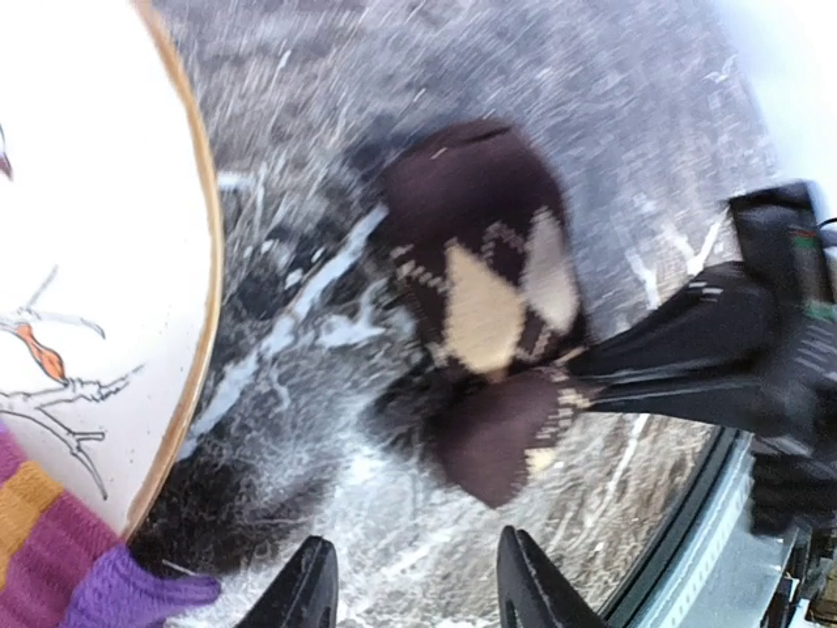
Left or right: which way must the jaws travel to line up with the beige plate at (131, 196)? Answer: Left
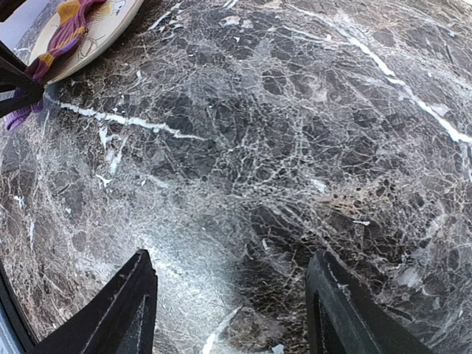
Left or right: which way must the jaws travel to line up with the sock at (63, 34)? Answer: Left
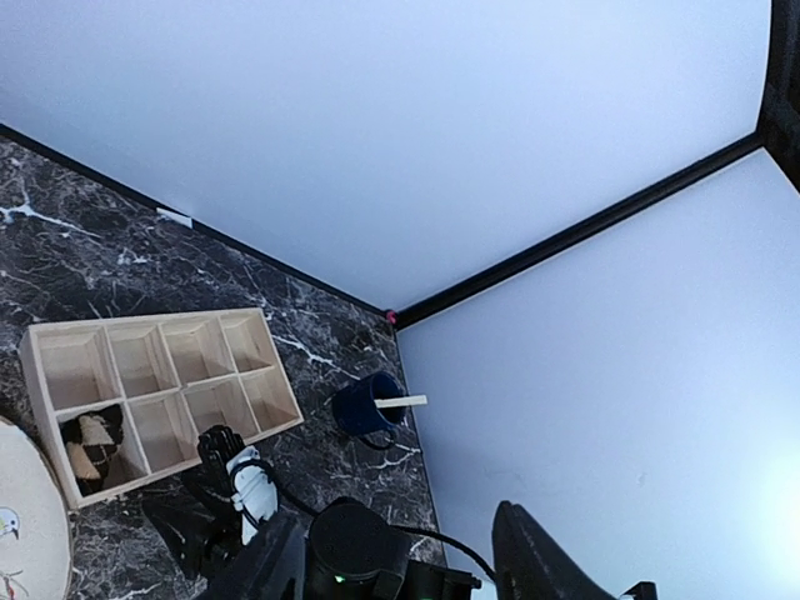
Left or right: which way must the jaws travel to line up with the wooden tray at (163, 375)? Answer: Left
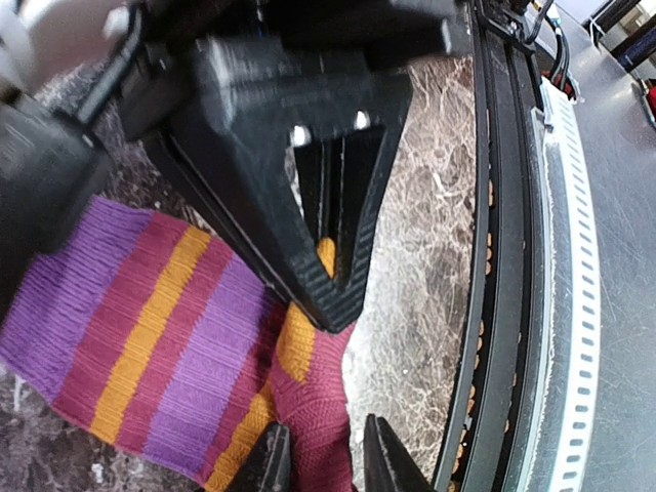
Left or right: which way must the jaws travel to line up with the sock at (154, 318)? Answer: Left
